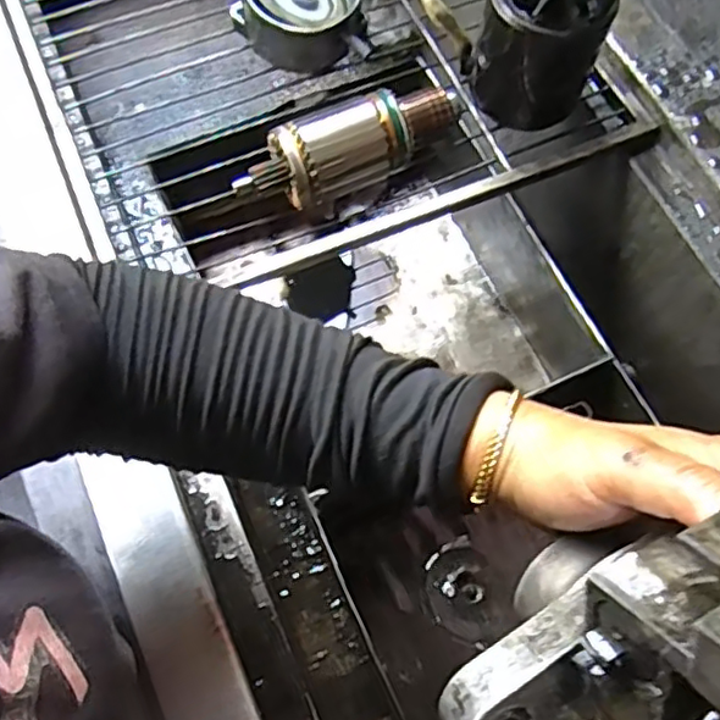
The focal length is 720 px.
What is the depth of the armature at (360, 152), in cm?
52.1
